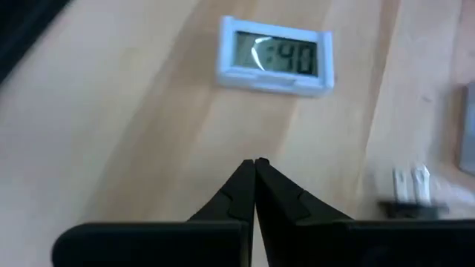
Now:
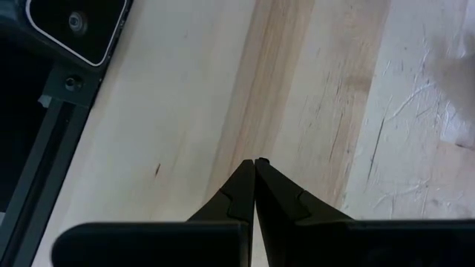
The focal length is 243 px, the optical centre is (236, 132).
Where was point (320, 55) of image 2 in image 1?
[195, 190]
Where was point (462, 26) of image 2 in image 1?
[362, 168]
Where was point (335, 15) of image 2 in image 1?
[220, 144]
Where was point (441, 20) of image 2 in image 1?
[340, 159]
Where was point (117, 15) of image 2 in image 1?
out of view
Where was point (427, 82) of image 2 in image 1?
hidden
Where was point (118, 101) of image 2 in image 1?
out of view
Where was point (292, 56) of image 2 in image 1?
[160, 189]
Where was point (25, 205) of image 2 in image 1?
out of view
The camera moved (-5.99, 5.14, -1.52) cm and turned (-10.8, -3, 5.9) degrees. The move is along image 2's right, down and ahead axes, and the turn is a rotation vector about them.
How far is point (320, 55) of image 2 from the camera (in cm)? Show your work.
Match in image 1: (195, 190)
Lens distortion: small
With the camera's turn undone = (195, 190) rotated by (10.8, 3, -5.9) degrees = (213, 146)
Shift in x = 213 − 320 = -107 px
Pixels from centre = 213 − 236 = -23 px
Depth = (focal length × move right − pixels from centre × move ahead) ÷ shift = (243 × (-5.99) − (-23) × (-1.52)) ÷ (-107) = (-1455.57 − 34.96) ÷ (-107) = -1490.53 ÷ (-107) = 13.9 cm
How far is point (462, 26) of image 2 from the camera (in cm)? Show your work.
Match in image 1: (362, 168)
Lens distortion: small
With the camera's turn undone = (362, 168) rotated by (10.8, 3, -5.9) degrees = (379, 108)
Shift in x = 379 − 462 = -83 px
Pixels from centre = 379 − 236 = 143 px
Depth = (focal length × move right − pixels from centre × move ahead) ÷ shift = (243 × (-5.99) − 143 × (-1.52)) ÷ (-83) = (-1455.57 − (-217.36)) ÷ (-83) = -1238.21 ÷ (-83) = 14.9 cm
